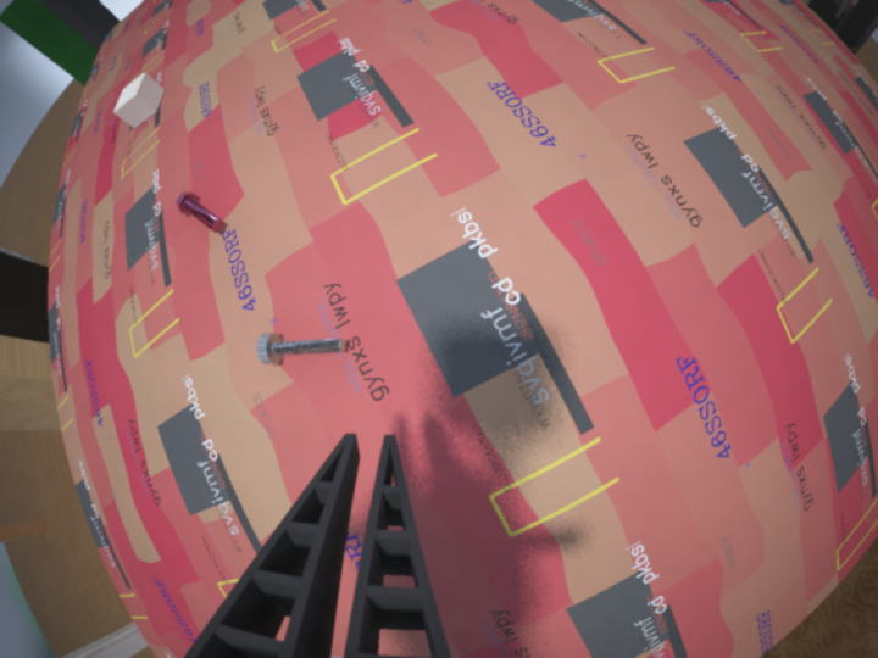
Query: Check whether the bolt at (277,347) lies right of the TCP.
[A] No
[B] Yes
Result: [A]
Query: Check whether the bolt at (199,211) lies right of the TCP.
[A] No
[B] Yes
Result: [A]
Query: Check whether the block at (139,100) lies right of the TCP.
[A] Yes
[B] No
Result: [B]
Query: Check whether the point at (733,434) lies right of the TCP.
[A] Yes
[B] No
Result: [A]
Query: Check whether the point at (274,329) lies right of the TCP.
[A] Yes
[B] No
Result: [B]
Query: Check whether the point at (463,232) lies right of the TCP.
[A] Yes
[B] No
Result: [A]
